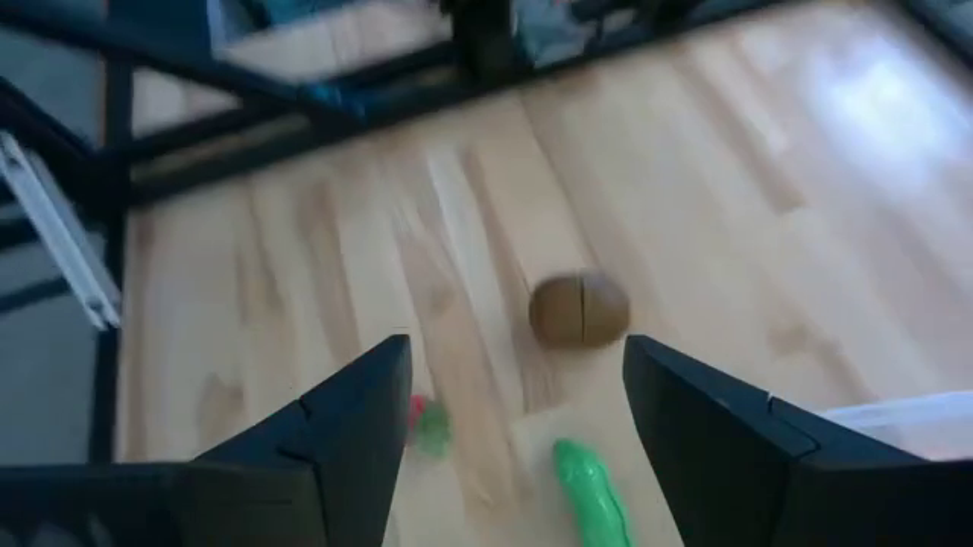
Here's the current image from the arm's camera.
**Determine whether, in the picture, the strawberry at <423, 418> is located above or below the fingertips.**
Below

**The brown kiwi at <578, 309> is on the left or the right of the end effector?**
Right

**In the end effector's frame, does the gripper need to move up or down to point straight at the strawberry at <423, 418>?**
Down

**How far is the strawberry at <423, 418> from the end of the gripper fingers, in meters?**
About 0.232 m

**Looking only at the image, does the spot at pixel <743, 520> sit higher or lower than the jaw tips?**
Lower

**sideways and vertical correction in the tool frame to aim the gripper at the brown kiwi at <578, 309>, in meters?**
Right: 0.047 m, down: 0.073 m

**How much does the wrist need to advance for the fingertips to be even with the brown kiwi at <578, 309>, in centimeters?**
About 18.7 cm

